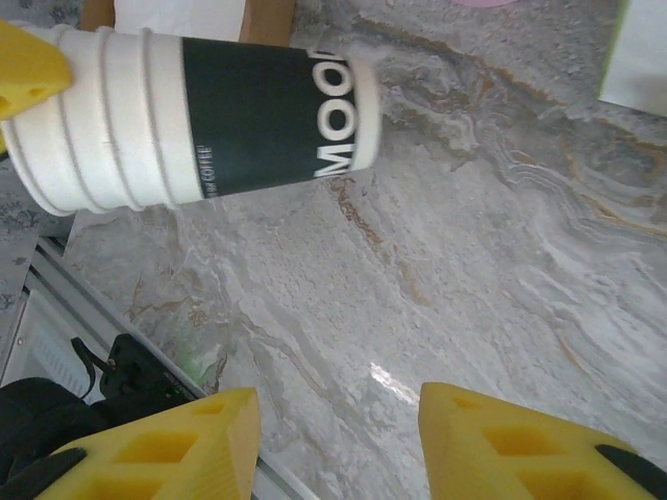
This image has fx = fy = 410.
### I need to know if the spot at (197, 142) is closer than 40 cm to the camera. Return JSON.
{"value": true}

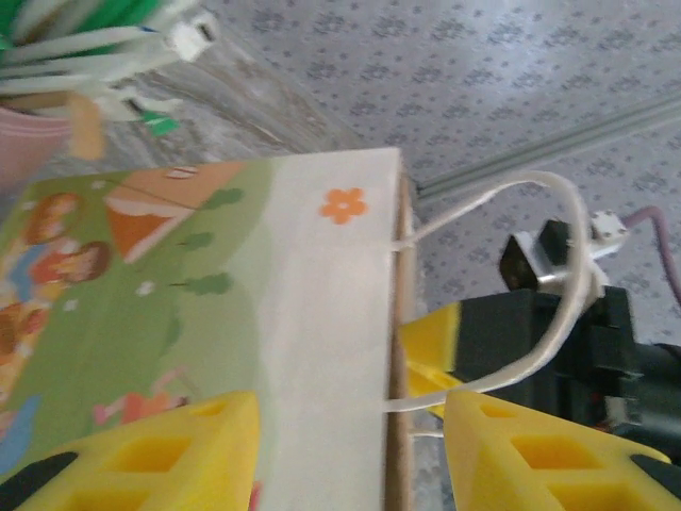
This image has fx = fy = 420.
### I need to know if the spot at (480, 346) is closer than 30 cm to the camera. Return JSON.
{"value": true}

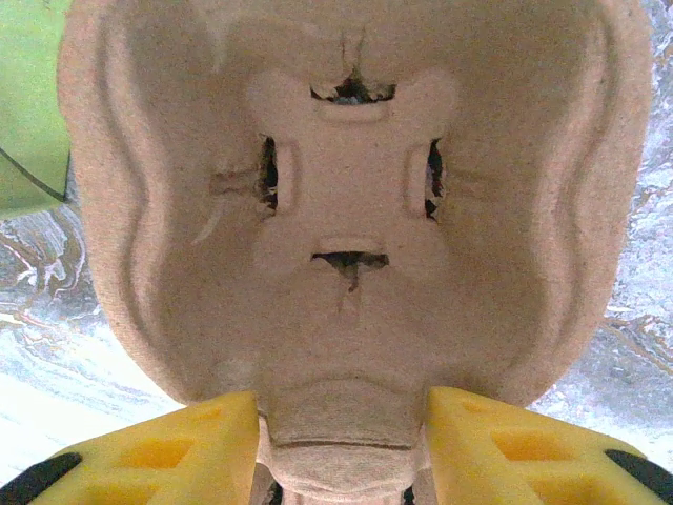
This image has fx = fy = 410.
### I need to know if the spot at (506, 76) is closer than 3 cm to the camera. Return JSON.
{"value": false}

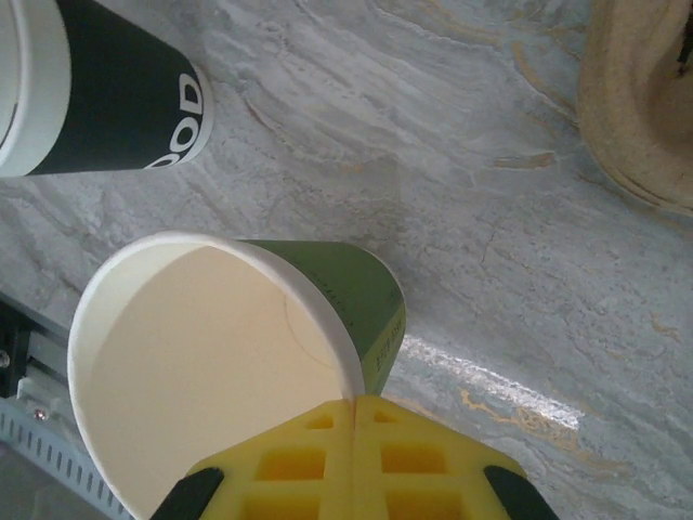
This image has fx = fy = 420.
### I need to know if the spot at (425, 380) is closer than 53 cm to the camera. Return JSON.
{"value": true}

